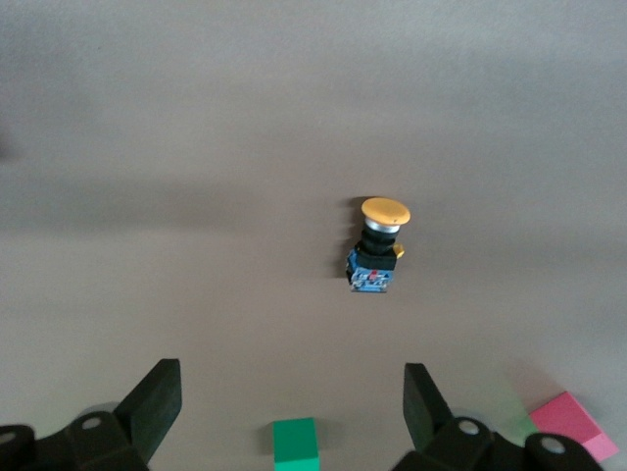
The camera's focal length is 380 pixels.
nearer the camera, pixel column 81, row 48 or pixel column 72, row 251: pixel column 81, row 48
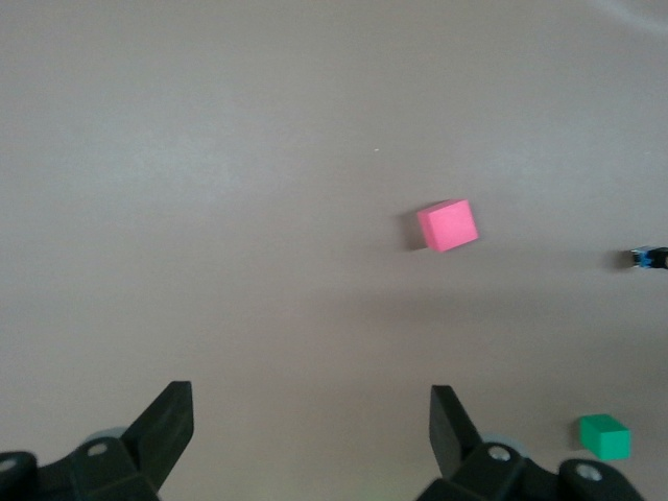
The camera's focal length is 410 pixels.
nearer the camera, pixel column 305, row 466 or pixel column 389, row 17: pixel column 389, row 17
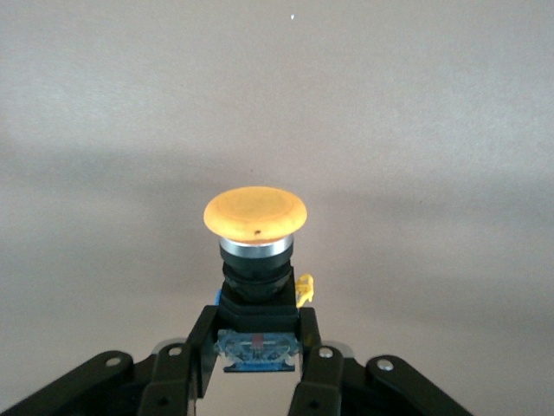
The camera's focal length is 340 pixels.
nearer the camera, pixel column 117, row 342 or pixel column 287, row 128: pixel column 287, row 128
